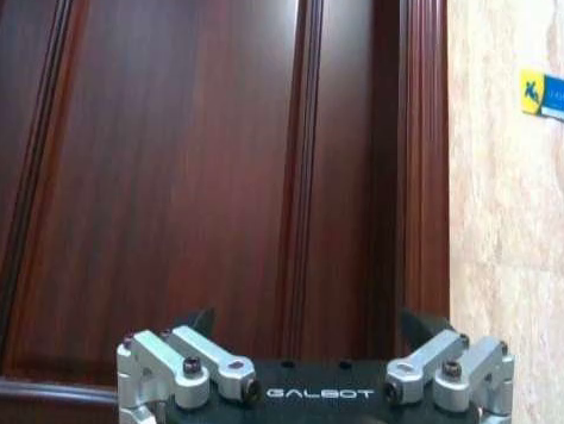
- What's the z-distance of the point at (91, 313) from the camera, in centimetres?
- ~56.0 centimetres
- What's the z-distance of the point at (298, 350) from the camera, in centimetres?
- ~60.2 centimetres
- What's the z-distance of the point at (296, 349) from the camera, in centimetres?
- ~60.3 centimetres
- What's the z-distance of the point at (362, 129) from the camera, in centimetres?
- ~68.3 centimetres
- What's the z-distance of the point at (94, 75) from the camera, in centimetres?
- ~61.8 centimetres
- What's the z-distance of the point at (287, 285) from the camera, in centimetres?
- ~61.8 centimetres
